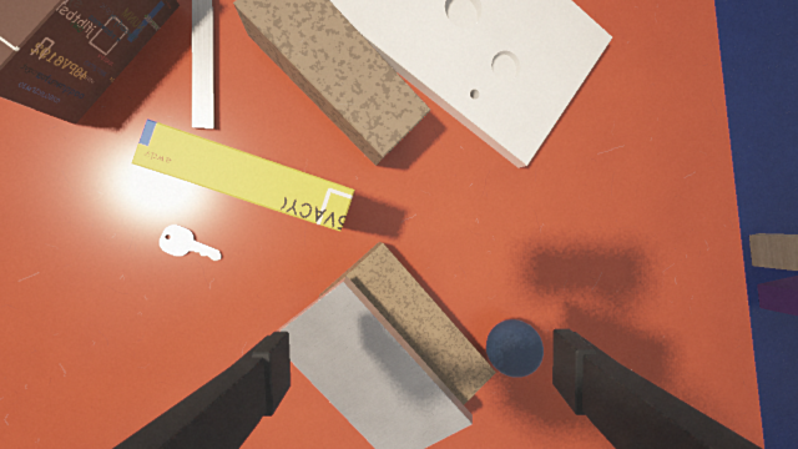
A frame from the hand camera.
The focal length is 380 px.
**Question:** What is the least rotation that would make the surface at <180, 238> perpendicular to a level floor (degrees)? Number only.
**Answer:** 90

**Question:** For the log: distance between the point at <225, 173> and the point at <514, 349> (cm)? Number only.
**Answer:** 20.7

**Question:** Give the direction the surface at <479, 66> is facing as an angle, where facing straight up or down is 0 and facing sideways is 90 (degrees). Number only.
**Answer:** 0

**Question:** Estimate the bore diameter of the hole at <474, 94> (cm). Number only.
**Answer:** 0.7

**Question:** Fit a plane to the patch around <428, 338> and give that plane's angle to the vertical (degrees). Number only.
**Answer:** 90

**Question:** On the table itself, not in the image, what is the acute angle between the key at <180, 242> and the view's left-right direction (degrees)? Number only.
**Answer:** 24

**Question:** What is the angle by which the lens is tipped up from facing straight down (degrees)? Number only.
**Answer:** 10

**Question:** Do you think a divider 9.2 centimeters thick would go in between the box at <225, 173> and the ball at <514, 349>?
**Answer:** Yes.

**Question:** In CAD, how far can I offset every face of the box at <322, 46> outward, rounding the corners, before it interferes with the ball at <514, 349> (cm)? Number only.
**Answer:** 14.4

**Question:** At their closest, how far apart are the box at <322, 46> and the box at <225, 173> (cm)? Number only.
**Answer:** 3.0

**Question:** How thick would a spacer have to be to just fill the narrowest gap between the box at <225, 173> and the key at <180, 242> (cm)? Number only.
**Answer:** 3.1

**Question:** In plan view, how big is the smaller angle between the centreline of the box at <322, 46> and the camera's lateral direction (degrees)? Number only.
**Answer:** 45

